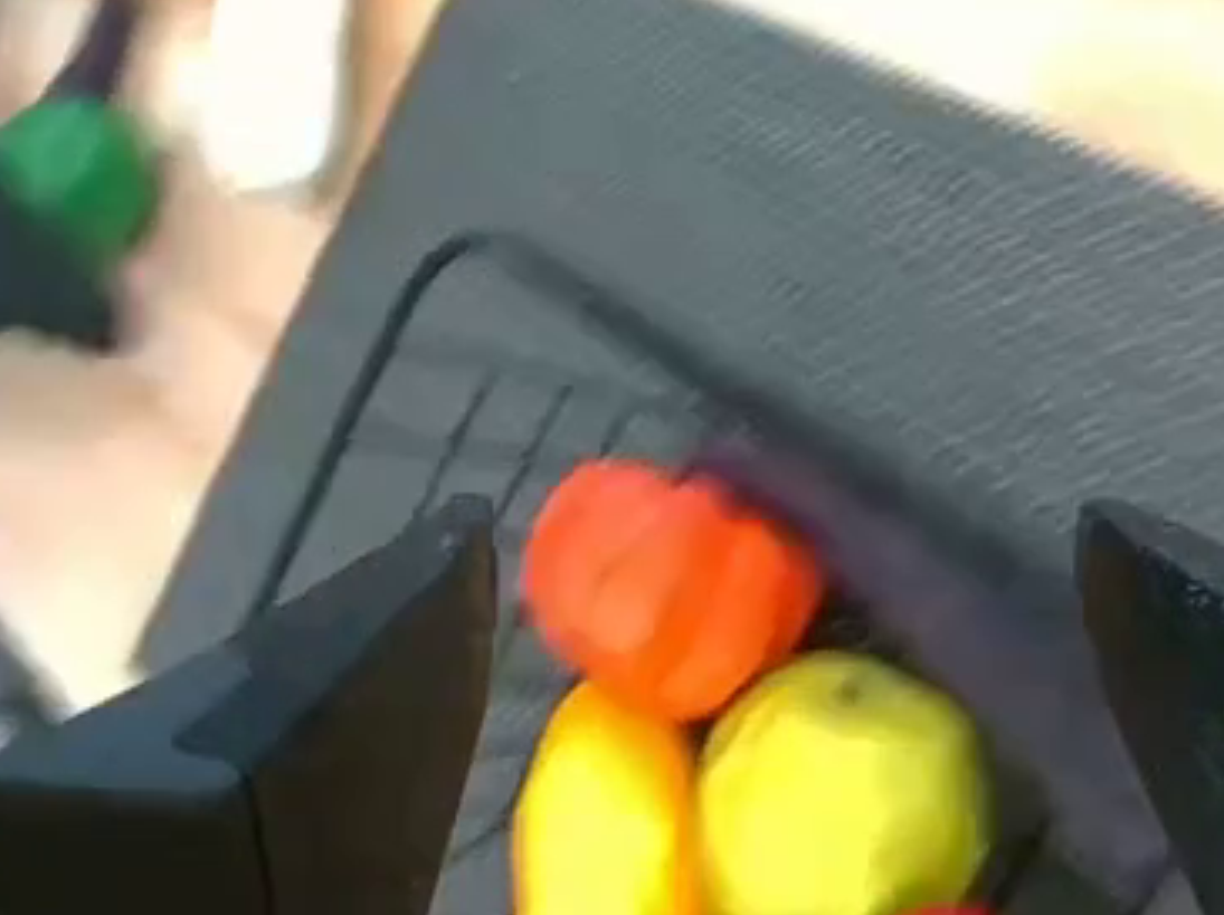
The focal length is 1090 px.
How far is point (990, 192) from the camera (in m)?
0.318
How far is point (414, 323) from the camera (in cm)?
41.9
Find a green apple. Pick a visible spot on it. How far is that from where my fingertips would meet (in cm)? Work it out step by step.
Where the fingertips would meet: pixel (802, 537), depth ~ 10.9 cm
Green apple: pixel (846, 796), depth ~ 24.3 cm
Forward = object depth - fingertip depth = 24.3 - 10.9 = 13.4 cm
Right of the fingertips ~ 2.3 cm
Down from the fingertips ~ 8.1 cm
Straight-line distance = sqrt(forward**2 + right**2 + down**2) = sqrt(13.4**2 + 2.3**2 + 8.1**2) = 15.8 cm
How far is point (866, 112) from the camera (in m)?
0.340
